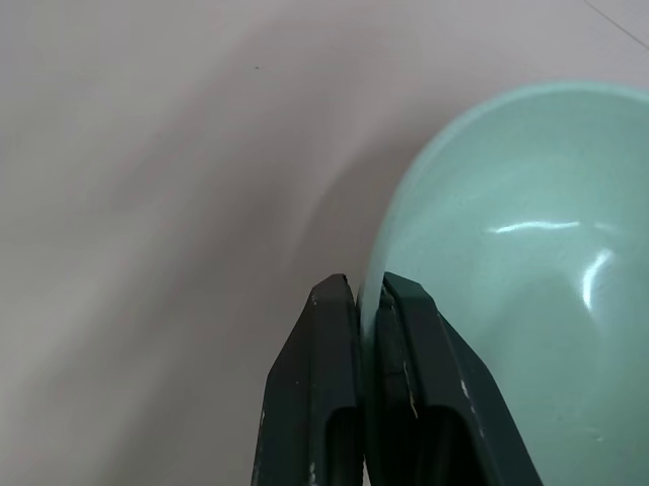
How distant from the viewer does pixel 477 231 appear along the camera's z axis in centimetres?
12.0

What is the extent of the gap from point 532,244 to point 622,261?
32 millimetres

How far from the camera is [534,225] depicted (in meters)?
0.12

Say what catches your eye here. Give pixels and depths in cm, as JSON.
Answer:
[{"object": "green bowl", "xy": [517, 263], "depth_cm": 12.3}]

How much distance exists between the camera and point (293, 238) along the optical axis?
0.434ft

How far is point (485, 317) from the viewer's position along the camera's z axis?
0.12 meters

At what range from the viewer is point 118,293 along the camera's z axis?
0.13m

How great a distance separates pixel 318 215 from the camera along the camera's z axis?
0.443ft

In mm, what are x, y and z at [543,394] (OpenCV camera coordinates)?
(68, 46, 119)

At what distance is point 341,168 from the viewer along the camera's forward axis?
14.1 cm

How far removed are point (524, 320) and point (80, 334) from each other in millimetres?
136

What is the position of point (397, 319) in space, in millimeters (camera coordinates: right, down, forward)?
(14, 14, 72)

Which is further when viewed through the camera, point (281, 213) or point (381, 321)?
point (281, 213)

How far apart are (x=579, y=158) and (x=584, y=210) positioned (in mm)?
19

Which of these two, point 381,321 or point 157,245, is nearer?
point 381,321

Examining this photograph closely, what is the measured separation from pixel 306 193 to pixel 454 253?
2.05 inches

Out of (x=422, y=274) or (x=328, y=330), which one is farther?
(x=422, y=274)

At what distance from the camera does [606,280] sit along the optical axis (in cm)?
12.8
